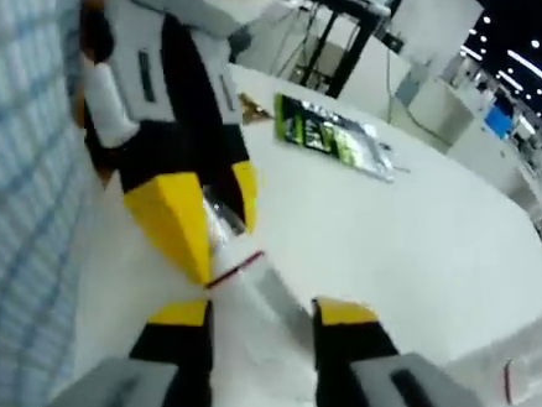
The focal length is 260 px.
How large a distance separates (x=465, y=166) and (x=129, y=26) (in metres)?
3.016

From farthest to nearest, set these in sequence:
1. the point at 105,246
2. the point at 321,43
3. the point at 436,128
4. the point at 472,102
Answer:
the point at 436,128 > the point at 472,102 > the point at 321,43 > the point at 105,246

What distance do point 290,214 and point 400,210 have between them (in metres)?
0.149

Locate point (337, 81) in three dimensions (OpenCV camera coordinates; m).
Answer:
(0.192, -0.347, 0.666)

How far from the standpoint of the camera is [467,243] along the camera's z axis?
297 millimetres

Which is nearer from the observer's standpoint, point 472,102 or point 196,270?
point 196,270

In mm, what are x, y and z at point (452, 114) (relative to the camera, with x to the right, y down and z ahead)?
(2392, -1116, 2646)

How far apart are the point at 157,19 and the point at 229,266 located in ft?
0.394

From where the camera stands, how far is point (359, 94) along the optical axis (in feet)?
6.166

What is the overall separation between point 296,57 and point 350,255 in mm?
1686

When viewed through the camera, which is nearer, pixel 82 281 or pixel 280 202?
pixel 82 281

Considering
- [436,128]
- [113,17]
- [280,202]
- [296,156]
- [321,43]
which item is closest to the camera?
[113,17]

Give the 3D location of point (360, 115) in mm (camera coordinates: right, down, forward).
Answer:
(154, -148, 406)

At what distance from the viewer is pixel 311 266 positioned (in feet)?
0.611

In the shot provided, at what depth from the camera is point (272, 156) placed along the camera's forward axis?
9.85 inches

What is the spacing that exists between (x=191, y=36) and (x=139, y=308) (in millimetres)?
156

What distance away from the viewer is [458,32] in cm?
249.5

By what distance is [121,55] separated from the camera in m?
0.078

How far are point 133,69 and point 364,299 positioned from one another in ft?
0.675

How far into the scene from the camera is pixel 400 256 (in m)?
0.227

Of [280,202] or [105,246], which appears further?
[280,202]

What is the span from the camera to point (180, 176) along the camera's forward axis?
0.318 feet

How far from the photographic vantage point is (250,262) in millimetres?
108
